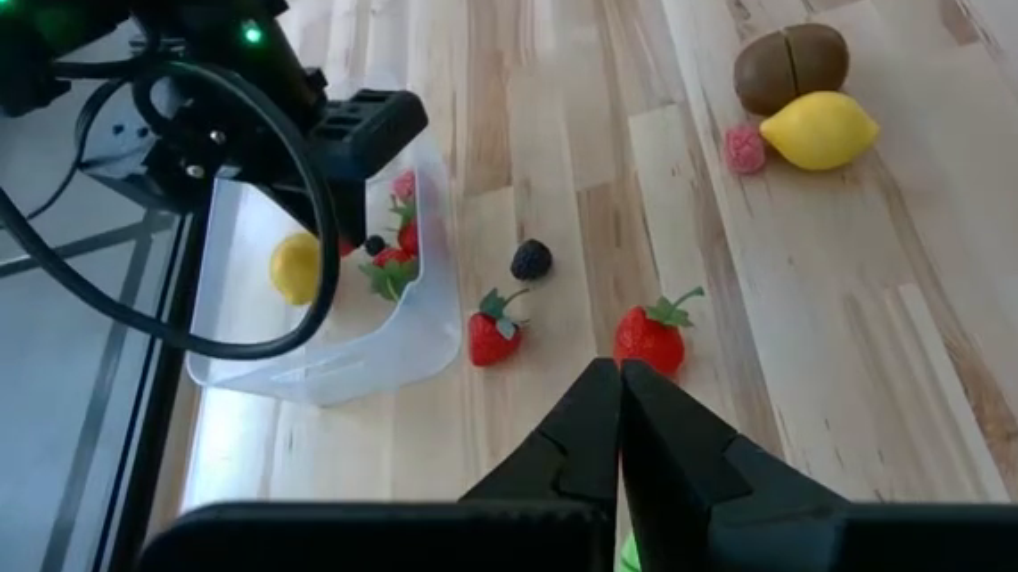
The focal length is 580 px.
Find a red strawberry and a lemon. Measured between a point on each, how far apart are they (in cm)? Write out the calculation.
Red strawberry: at (492, 330), depth ~ 33.5 cm
Lemon: at (822, 130), depth ~ 31.1 cm
Difference in the image plane ~ 21.2 cm
Depth difference = 33.5 - 31.1 = 2.4 cm
Straight-line distance = sqrt(difference in the image plane**2 + depth difference**2) = sqrt(21.2**2 + 2.4**2) = 21.3 cm
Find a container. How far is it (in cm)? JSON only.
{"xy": [385, 343], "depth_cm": 32.1}
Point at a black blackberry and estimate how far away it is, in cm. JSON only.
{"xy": [532, 259], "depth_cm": 35.0}
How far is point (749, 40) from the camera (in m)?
0.391
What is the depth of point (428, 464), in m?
0.329
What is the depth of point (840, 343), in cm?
29.1
